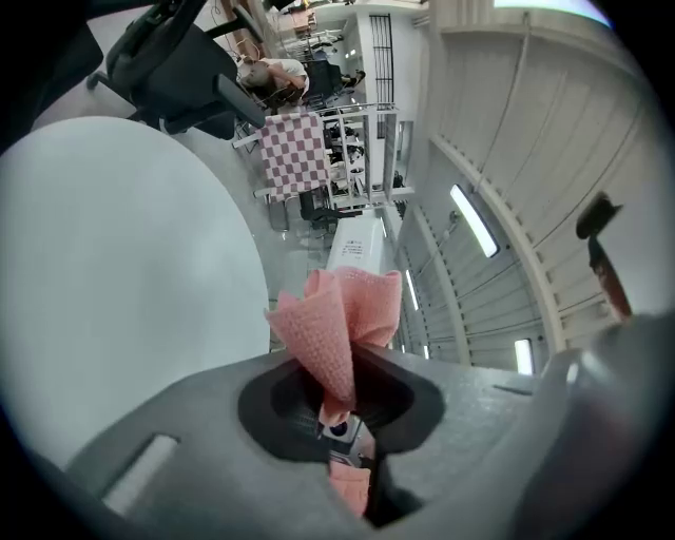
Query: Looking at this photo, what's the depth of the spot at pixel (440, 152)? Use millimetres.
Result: 2346
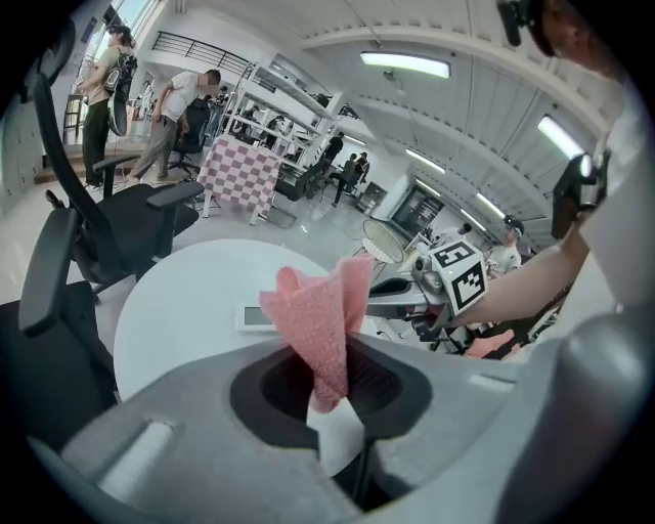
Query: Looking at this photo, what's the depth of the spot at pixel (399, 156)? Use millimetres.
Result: 4166
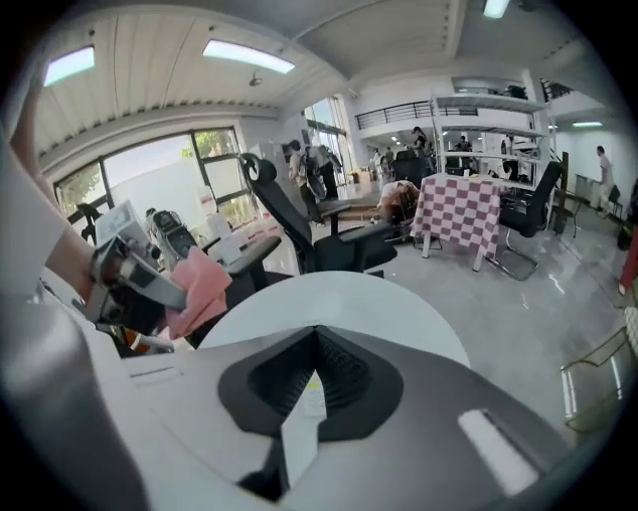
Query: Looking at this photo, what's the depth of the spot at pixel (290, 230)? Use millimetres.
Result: 698
